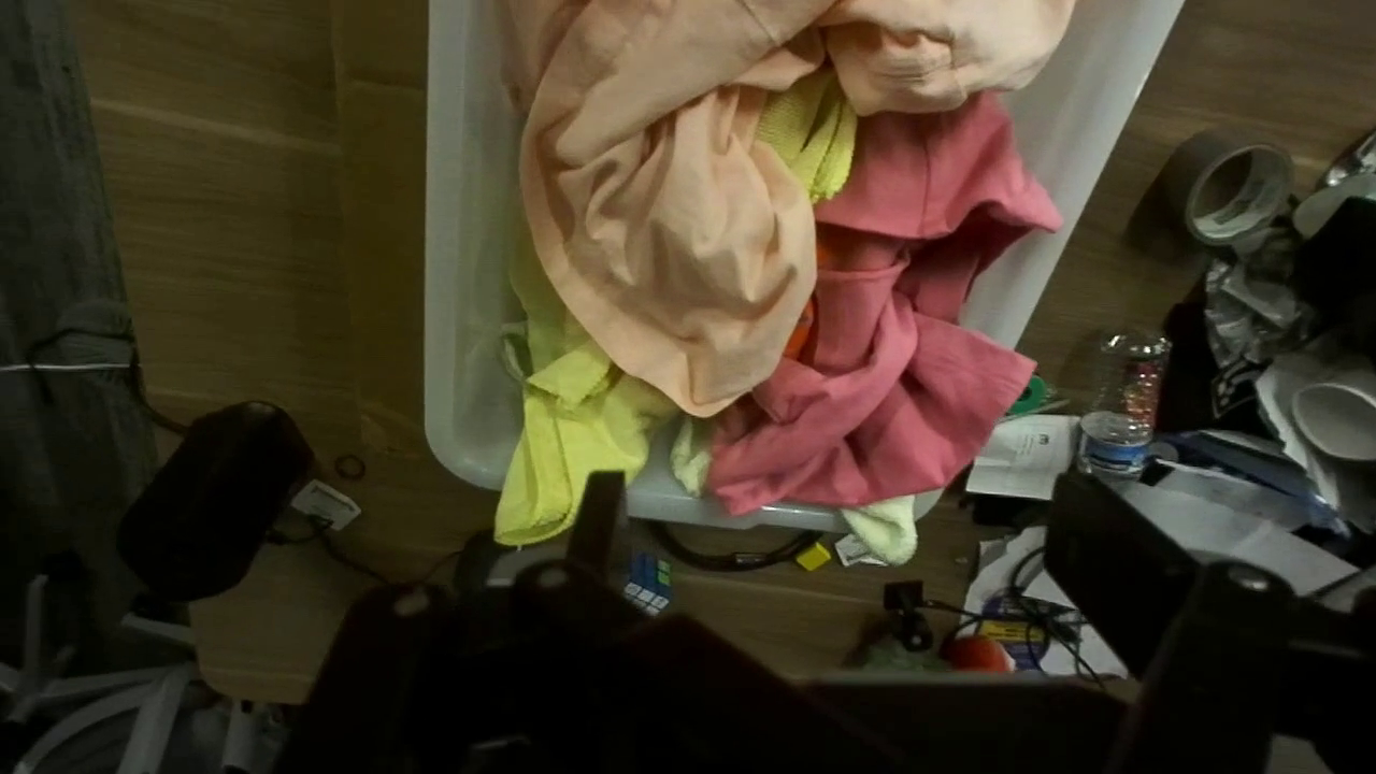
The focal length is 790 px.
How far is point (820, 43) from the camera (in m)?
0.317
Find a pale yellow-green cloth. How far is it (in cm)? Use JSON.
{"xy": [885, 532], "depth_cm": 40.5}
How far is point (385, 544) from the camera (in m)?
0.912
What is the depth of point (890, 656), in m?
0.991
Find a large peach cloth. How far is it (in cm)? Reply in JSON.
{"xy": [677, 235], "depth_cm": 31.8}
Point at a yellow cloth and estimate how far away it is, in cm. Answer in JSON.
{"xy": [570, 440], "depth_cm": 39.4}
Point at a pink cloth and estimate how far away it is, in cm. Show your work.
Location: (870, 398)
Opposite edges: (825, 504), (1006, 114)
Span in the image = sqrt((1006 - 825)^2 + (504 - 114)^2) = 430 px
Real span: about 20.1 cm
Distance = focal length * real span / span in the image = 790 * 20.1 / 430 = 36.9 cm
